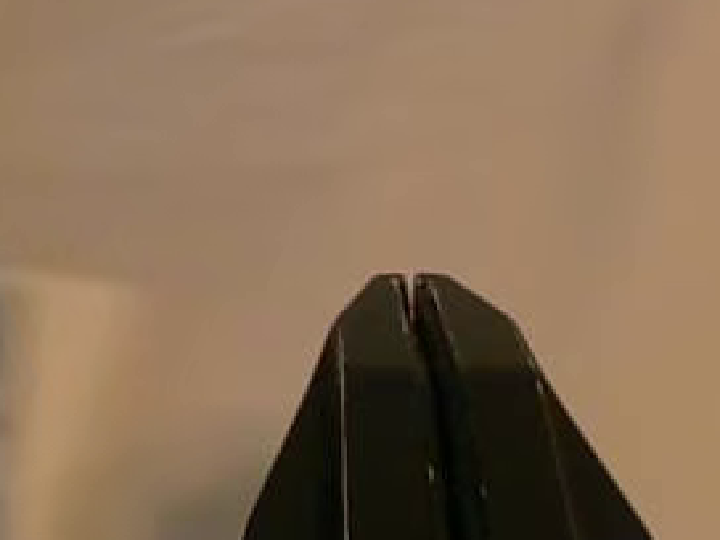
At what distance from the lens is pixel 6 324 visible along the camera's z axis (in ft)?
1.181

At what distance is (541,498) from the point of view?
0.076 meters

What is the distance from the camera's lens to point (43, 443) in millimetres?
367

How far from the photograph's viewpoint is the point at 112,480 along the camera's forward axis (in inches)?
14.89

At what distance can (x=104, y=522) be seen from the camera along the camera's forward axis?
372 millimetres

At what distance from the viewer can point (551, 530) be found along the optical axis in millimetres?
74

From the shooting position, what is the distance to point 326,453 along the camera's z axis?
81mm

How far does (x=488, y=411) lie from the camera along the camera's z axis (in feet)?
0.271

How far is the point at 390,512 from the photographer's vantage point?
7.5cm
